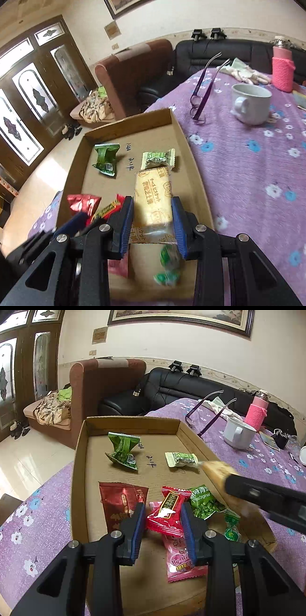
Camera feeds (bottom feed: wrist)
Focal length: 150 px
Is the separation between the spot at pixel (x=268, y=416) and the camera under 0.8 m? Write 1 for yes and 0 for no.
=> 0
How far is the table near (x=270, y=472) from where the picture was taken? Answer in a sentence.
=> From where the picture was taken, the table near (x=270, y=472) is about 0.282 m away.
Looking at this photo, is the box near (x=80, y=460) farther from the camera than the spot at pixel (x=139, y=411)? Write 1 for yes and 0 for no.
=> 0
Estimate the camera's range to the red candy near (x=168, y=514). Answer in a sentence.
=> The photo places the red candy near (x=168, y=514) at a depth of 0.117 m.
how far away is the spot at pixel (x=46, y=429) from the camera in this shot
Answer in a sentence.
=> The z-distance from the camera to the spot at pixel (x=46, y=429) is 1.525 m.
Q: distance between the box near (x=80, y=460) and the table near (x=270, y=472)? Answer in a sentence.
=> Measured in 3D, the distance from the box near (x=80, y=460) to the table near (x=270, y=472) is 0.417 m.
What's the depth to the spot at pixel (x=152, y=400)? Tell me briefly.
=> The spot at pixel (x=152, y=400) sits 1.472 m from the camera.
